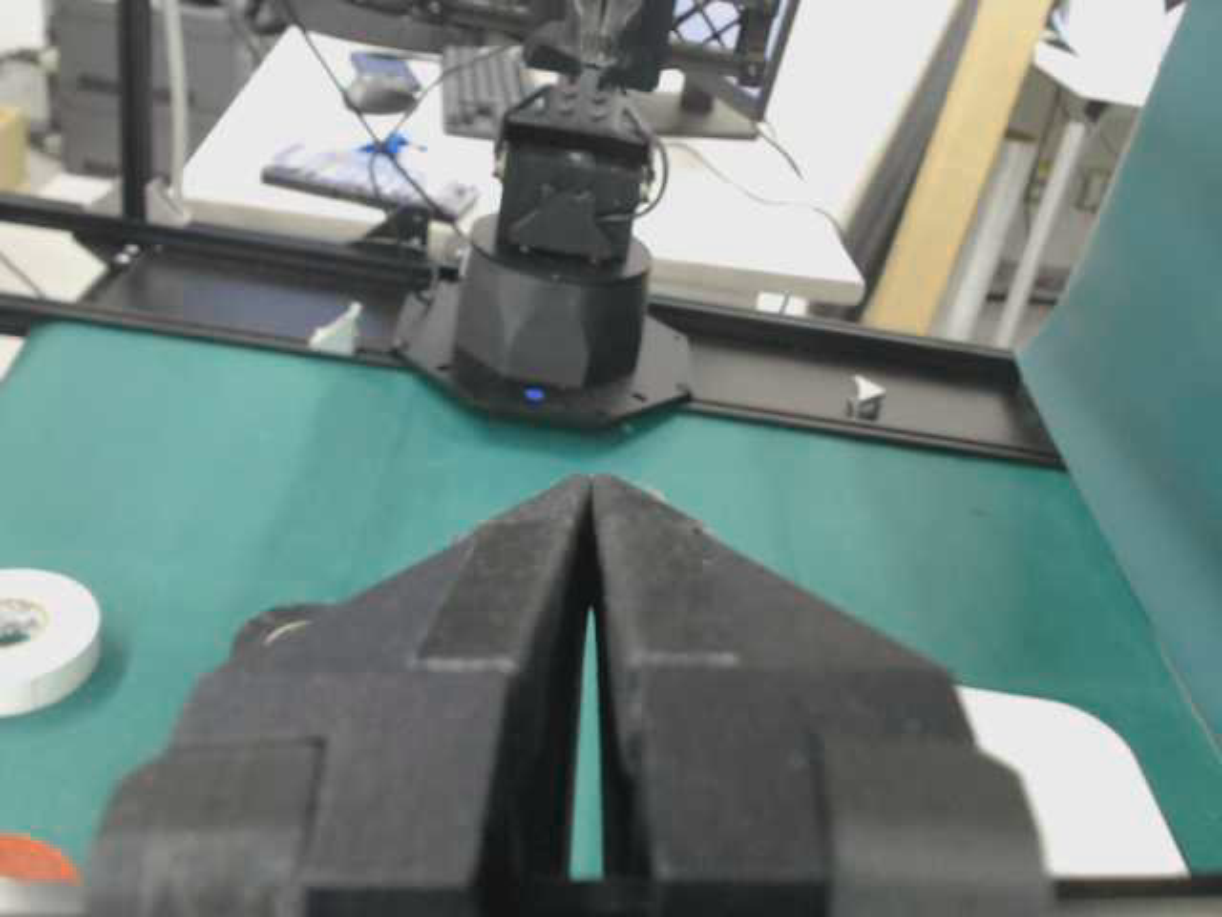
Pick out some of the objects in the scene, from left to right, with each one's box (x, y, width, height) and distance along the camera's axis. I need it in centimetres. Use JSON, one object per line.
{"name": "white tape roll", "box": [0, 569, 101, 147], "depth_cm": 52.7}
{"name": "computer mouse", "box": [346, 75, 68, 40], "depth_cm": 138.0}
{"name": "black round object", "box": [454, 216, 197, 174], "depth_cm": 76.4}

